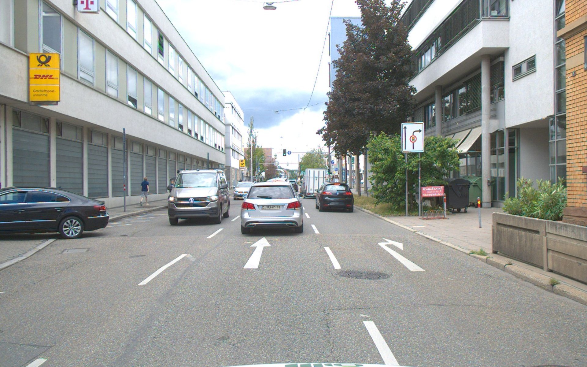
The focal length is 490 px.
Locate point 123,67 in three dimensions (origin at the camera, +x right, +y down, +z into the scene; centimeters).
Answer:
(-988, -609, 2794)

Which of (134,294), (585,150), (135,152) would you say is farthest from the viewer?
(135,152)

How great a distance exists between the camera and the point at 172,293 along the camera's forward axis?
6.85 m

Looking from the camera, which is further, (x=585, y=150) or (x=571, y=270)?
(x=585, y=150)

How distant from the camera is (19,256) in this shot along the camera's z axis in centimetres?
1080

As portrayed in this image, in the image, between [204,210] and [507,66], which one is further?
[507,66]

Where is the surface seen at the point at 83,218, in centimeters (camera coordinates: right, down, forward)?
(-624, 105, 1437)

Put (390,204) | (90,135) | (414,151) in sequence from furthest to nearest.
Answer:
1. (90,135)
2. (390,204)
3. (414,151)

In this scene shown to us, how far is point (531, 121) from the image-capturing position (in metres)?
20.9

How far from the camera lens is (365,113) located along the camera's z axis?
27.1m

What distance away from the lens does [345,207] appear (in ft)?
79.5

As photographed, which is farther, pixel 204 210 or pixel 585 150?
pixel 204 210

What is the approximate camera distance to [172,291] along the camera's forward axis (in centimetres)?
691

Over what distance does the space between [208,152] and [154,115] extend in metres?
22.7

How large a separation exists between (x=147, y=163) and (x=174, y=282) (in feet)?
96.2

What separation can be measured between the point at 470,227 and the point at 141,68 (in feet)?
74.8

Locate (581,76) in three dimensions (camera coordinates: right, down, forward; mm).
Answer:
(5744, -2002, 10011)

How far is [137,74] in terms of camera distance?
100.0ft

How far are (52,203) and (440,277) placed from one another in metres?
11.1

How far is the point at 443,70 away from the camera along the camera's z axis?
28341mm

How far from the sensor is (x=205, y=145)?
5472 centimetres

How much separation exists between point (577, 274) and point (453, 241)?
17.4ft

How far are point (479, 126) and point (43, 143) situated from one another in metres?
20.7
